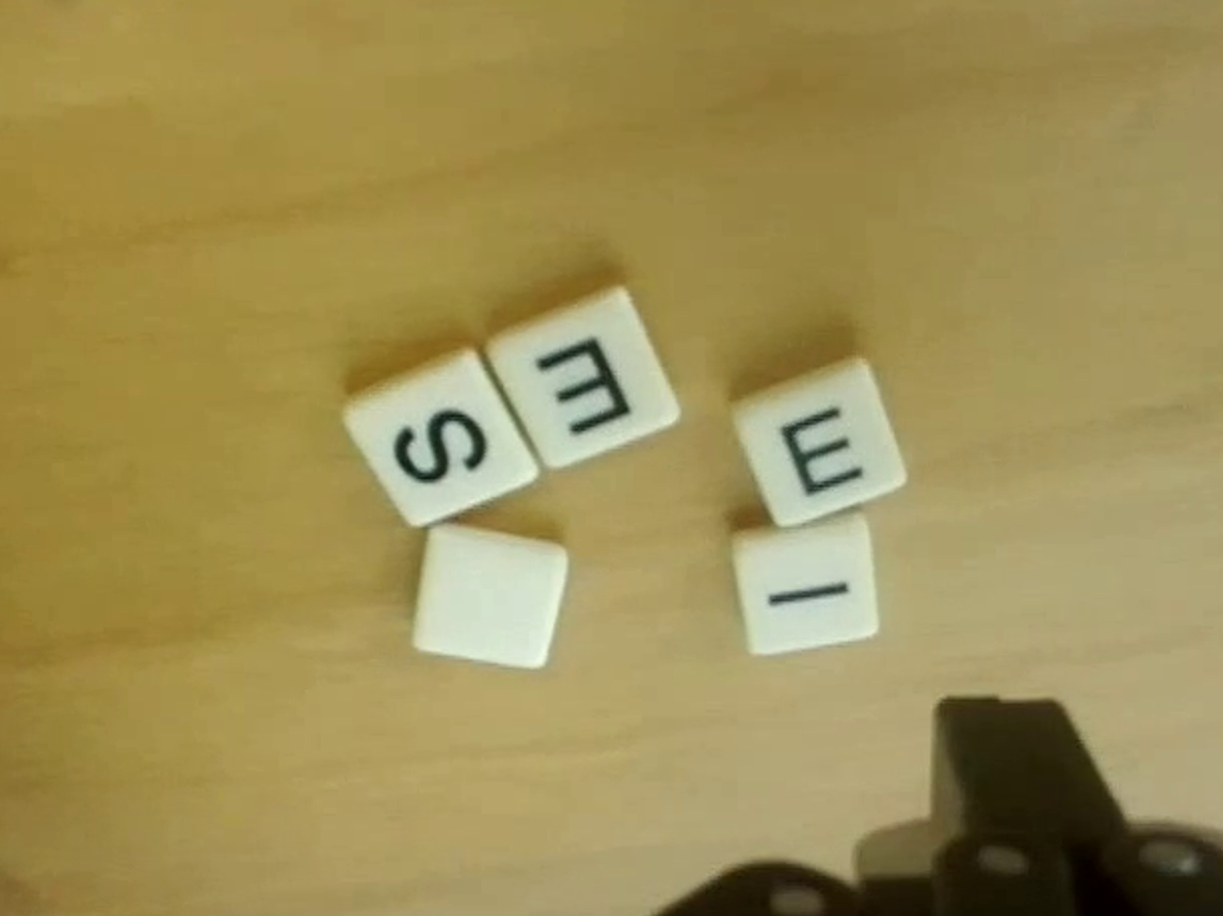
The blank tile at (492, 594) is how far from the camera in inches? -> 8
